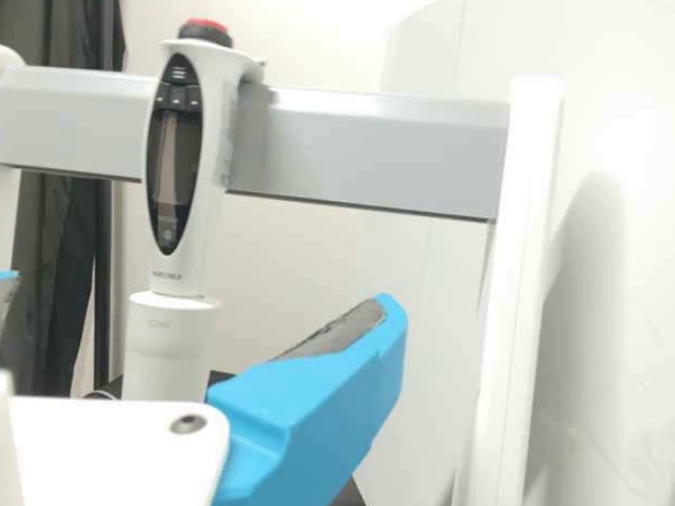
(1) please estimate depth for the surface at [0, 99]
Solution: 10 in
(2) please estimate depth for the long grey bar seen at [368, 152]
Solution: 8 in
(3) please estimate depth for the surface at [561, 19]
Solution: 10 in
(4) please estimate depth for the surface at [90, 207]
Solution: 43 in
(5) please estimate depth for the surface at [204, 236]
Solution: 8 in
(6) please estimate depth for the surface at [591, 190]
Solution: 9 in
